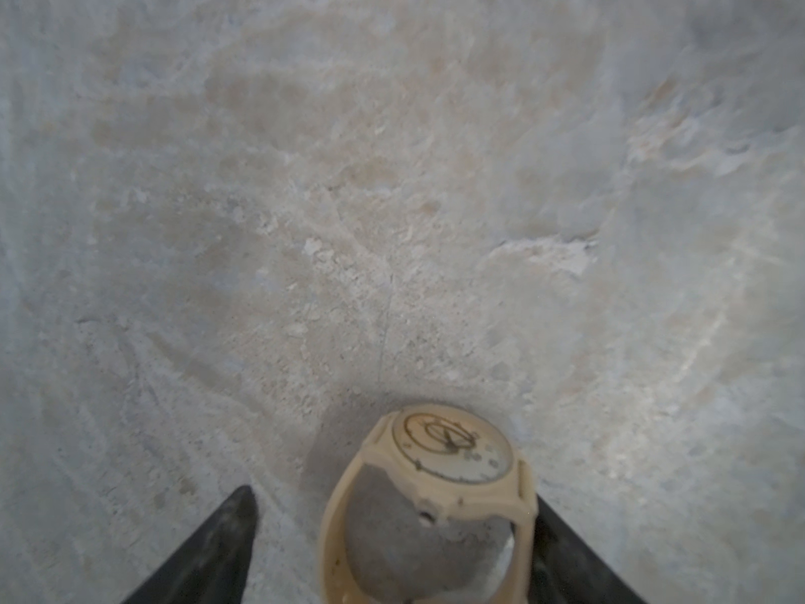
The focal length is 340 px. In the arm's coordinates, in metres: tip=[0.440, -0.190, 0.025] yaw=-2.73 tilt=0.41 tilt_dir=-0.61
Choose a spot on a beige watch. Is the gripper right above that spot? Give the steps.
Beige watch: pixel (451, 456)
Where the gripper would land: (392, 480)
Offset right in the image ≈ 0.018 m
Offset up in the image ≈ 0.019 m
Image right, in the arm's axes = (cos(yaw), sin(yaw)) = (cos(-2.73), sin(-2.73)) = (-0.916, -0.400)
Image up, in the arm's axes = (-sin(yaw), cos(yaw)) = (0.400, -0.916)
Move = offset right × image right + offset up × image up = 0.018 × (-0.916, -0.400) + 0.019 × (0.400, -0.916) = (-0.009, -0.025) m
Target = tip + move = (0.440, -0.190) + (-0.009, -0.025) = (0.431, -0.215) m
Distance to move = √((-0.009)² + (-0.025)²) = 0.027 m
Lined up (within 0.02 m)? 0.027 ≥ 0.02, so no
